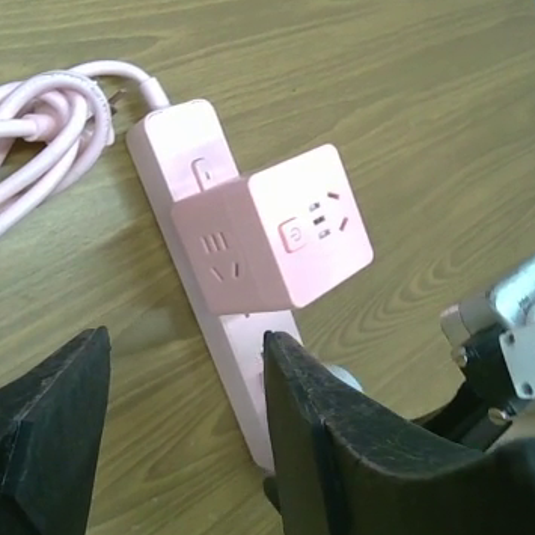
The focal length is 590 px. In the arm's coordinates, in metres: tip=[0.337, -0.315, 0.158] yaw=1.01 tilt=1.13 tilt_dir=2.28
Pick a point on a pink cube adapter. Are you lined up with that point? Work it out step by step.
Pink cube adapter: pixel (303, 231)
Where the gripper would land if it went straight down: (29, 354)
Error right in the picture ≈ 0.087 m
Error up in the picture ≈ 0.050 m
Picture right, in the arm's axes = (cos(yaw), sin(yaw)) = (cos(1.01), sin(1.01)) = (0.532, 0.847)
Picture up, in the arm's axes = (-sin(yaw), cos(yaw)) = (-0.847, 0.532)
Move = error right × picture right + error up × picture up = 0.087 × (0.532, 0.847) + 0.050 × (-0.847, 0.532) = (0.004, 0.100) m
Target = tip + move = (0.337, -0.315) + (0.004, 0.100) = (0.341, -0.215) m
Distance to move = √(0.004² + 0.100²) = 0.100 m
Lined up (within 0.02 m)? 0.100 ≥ 0.02, so no
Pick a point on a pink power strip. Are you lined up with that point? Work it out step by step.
Pink power strip: pixel (213, 193)
Where the gripper would land if it went straight down: (29, 354)
Error right in the picture ≈ 0.057 m
Error up in the picture ≈ 0.068 m
Picture right, in the arm's axes = (cos(yaw), sin(yaw)) = (cos(1.01), sin(1.01)) = (0.532, 0.847)
Picture up, in the arm's axes = (-sin(yaw), cos(yaw)) = (-0.847, 0.532)
Move = error right × picture right + error up × picture up = 0.057 × (0.532, 0.847) + 0.068 × (-0.847, 0.532) = (-0.027, 0.084) m
Target = tip + move = (0.337, -0.315) + (-0.027, 0.084) = (0.310, -0.231) m
Distance to move = √((-0.027)² + 0.084²) = 0.088 m
Lined up (within 0.02 m)? 0.088 ≥ 0.02, so no
